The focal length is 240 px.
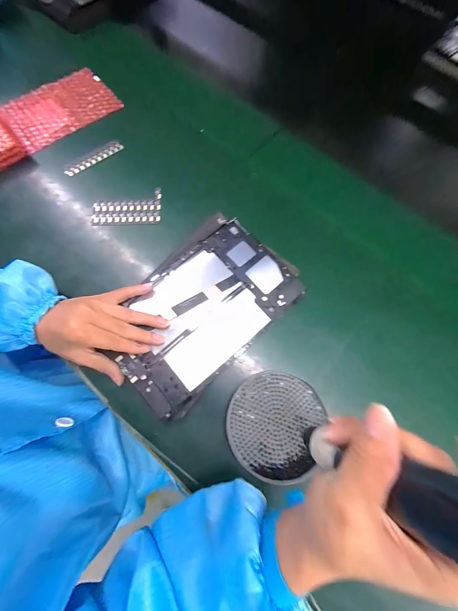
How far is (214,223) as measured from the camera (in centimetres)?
34.3

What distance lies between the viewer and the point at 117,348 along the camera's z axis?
26.8 centimetres

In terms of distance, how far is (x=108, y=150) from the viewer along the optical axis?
383 mm

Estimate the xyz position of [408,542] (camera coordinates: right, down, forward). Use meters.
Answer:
(0.090, 0.119, 0.121)

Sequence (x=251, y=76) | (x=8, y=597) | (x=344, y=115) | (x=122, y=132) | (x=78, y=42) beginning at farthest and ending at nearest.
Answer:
1. (x=344, y=115)
2. (x=251, y=76)
3. (x=78, y=42)
4. (x=122, y=132)
5. (x=8, y=597)

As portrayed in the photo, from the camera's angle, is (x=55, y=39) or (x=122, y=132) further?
(x=55, y=39)

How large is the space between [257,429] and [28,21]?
0.908 metres

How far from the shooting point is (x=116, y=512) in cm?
29.8

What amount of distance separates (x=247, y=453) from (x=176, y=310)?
0.186 metres

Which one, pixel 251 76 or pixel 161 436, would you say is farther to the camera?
pixel 251 76

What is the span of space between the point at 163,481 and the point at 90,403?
20.6cm

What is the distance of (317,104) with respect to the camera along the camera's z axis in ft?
2.733

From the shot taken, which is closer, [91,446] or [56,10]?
[91,446]

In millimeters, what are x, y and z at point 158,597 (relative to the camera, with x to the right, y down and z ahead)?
(-61, 253, 208)

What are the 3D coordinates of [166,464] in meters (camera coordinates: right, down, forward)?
(-0.072, 0.184, 0.277)

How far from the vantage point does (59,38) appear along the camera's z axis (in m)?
0.528

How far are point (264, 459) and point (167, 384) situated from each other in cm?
13.7

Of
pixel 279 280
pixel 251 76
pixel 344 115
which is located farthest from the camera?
pixel 344 115

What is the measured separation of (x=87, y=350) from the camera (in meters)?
0.277

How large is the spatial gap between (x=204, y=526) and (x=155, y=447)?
0.096m

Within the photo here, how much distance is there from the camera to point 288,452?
0.888 feet

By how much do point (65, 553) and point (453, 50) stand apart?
3.255 ft

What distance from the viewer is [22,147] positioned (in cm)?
37.6
